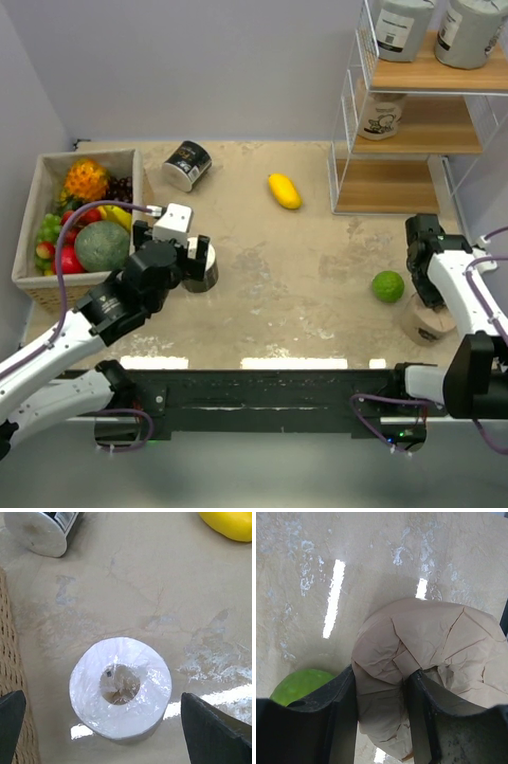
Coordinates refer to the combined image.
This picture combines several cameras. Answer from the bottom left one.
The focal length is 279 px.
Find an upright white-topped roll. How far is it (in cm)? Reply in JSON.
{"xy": [121, 686], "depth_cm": 26.5}
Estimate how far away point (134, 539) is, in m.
0.457
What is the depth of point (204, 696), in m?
0.355
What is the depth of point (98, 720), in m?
0.254
